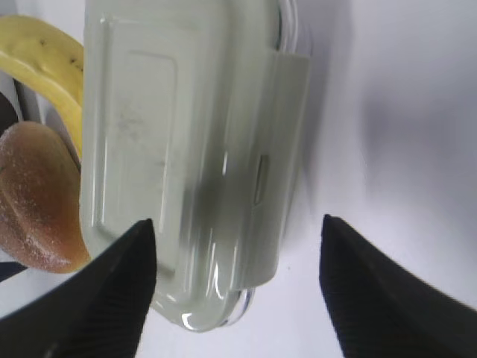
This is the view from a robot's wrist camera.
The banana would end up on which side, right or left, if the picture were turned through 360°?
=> left
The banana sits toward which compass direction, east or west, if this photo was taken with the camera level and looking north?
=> west
